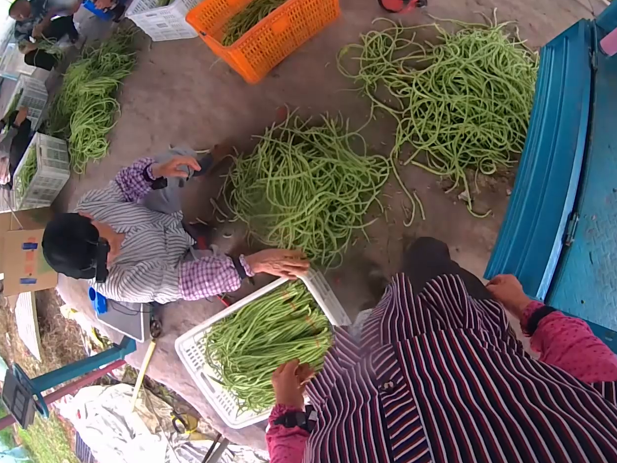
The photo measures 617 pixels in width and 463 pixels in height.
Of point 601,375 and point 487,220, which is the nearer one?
point 601,375

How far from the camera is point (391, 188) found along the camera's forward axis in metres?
1.215

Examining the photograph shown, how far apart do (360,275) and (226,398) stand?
0.766 meters

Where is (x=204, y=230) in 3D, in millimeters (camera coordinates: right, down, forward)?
(-483, -5, 1352)

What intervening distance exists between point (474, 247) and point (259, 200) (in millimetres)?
907

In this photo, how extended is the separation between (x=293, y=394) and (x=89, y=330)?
96.84 inches

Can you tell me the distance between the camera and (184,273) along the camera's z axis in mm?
851

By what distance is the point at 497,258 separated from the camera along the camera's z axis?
827 millimetres

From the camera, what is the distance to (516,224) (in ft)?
2.602

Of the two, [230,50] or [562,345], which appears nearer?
[562,345]

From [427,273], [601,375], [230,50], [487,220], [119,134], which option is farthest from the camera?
[119,134]

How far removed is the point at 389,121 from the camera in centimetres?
122.4

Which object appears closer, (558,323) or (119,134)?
(558,323)

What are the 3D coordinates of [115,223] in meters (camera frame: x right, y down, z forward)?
(-0.634, -0.030, 0.851)

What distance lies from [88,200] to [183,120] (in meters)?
0.774

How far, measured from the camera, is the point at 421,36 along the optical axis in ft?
3.786

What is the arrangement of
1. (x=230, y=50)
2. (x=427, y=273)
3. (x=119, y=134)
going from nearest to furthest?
(x=427, y=273) → (x=230, y=50) → (x=119, y=134)

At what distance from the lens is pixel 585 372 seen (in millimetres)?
208

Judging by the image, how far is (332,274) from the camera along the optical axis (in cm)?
122.4

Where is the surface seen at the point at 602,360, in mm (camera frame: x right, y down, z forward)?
(318, 144, 193)

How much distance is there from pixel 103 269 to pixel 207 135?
0.949m

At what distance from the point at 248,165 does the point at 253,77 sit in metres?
0.437

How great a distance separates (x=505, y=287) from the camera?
46.7cm
